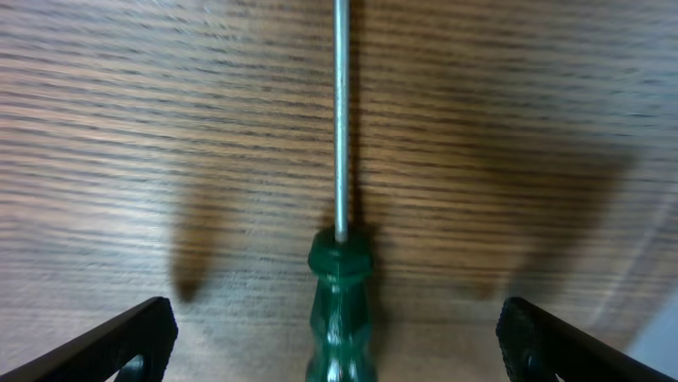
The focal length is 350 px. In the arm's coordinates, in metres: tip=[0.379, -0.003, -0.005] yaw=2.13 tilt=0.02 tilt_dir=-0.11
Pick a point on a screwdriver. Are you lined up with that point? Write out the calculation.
Screwdriver: at (340, 256)
Where the gripper would land: (337, 313)
Offset right in the image ≈ 0.001 m
Offset up in the image ≈ 0.025 m
Image right, in the arm's axes = (cos(yaw), sin(yaw)) = (cos(2.13), sin(2.13)) = (-0.531, 0.848)
Image up, in the arm's axes = (-sin(yaw), cos(yaw)) = (-0.848, -0.531)
Move = offset right * image right + offset up * image up = 0.001 * (-0.531, 0.848) + 0.025 * (-0.848, -0.531) = (-0.022, -0.012) m
Target = tip + move = (0.379, -0.003) + (-0.022, -0.012) = (0.357, -0.015) m
Distance to move = sqrt((-0.022)^2 + (-0.012)^2) = 0.025 m
Lined up (within 0.02 m)? 0.025 >= 0.02, so no
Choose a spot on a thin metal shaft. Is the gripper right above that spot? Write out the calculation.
Thin metal shaft: at (342, 178)
Where the gripper would land: (337, 313)
Offset right in the image ≈ 0.002 m
Offset up in the image ≈ 0.040 m
Image right, in the arm's axes = (cos(yaw), sin(yaw)) = (cos(2.13), sin(2.13)) = (-0.531, 0.848)
Image up, in the arm's axes = (-sin(yaw), cos(yaw)) = (-0.848, -0.531)
Move = offset right * image right + offset up * image up = 0.002 * (-0.531, 0.848) + 0.040 * (-0.848, -0.531) = (-0.035, -0.020) m
Target = tip + move = (0.379, -0.003) + (-0.035, -0.020) = (0.344, -0.023) m
Distance to move = sqrt((-0.035)^2 + (-0.020)^2) = 0.040 m
Lined up (within 0.02 m)? 0.040 >= 0.02, so no
